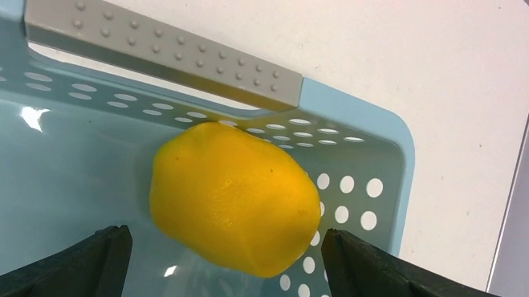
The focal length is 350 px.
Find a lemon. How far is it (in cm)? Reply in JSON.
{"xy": [236, 200], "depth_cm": 13.1}
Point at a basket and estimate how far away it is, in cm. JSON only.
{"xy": [30, 132], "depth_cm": 14.9}
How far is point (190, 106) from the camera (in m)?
0.134
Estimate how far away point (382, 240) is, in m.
0.150
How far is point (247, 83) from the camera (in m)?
0.105
